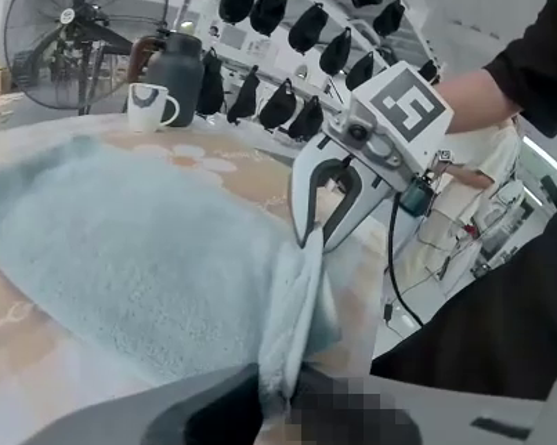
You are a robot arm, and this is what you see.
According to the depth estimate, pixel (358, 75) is 116.3 cm from the camera.
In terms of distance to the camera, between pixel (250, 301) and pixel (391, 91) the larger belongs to pixel (391, 91).
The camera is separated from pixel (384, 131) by 17.5 cm.
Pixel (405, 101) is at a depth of 16.2 cm.
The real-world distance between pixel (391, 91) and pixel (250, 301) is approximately 21.3 cm.
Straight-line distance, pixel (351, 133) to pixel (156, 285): 20.4 cm.
